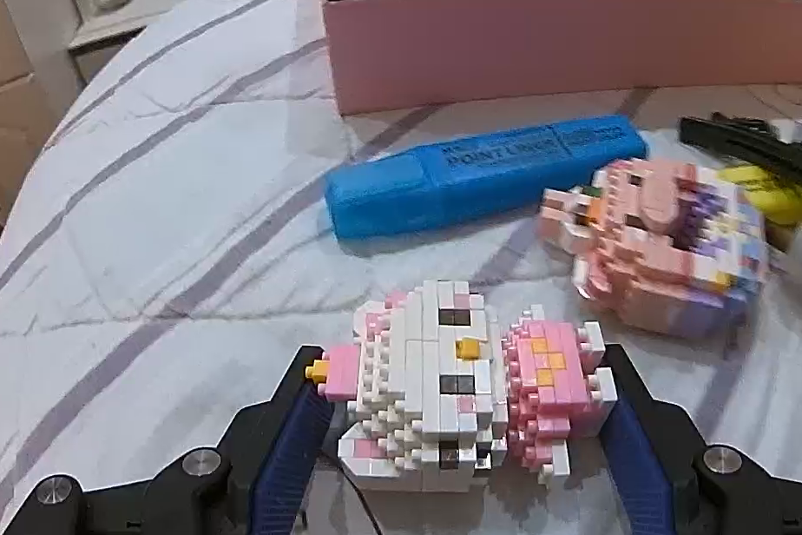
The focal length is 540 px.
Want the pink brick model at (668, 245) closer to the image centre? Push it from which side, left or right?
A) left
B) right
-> B) right
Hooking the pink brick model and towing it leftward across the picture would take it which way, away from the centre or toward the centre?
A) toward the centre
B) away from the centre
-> A) toward the centre
